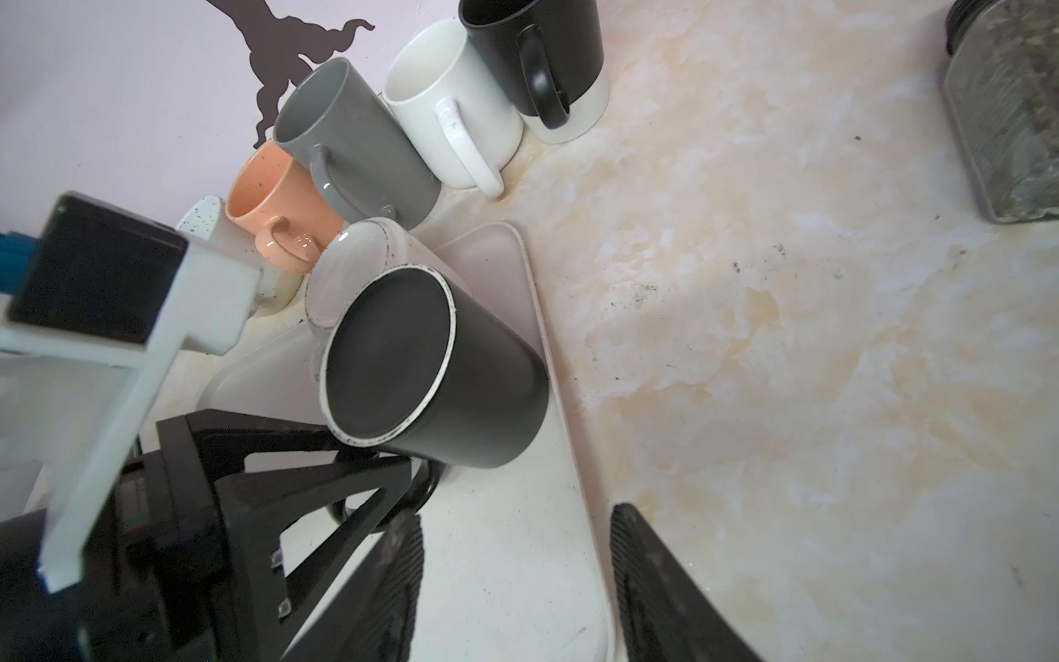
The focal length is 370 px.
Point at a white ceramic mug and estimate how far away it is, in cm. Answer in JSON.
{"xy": [443, 95], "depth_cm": 25.9}
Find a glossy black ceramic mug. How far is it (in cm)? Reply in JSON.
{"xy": [432, 378], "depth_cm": 14.4}
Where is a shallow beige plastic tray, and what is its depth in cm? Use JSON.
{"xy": [513, 596], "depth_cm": 19.2}
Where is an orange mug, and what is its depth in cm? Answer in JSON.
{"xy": [277, 208], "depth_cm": 30.4}
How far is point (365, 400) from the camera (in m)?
0.157
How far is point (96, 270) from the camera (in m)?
0.089
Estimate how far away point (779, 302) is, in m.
0.190
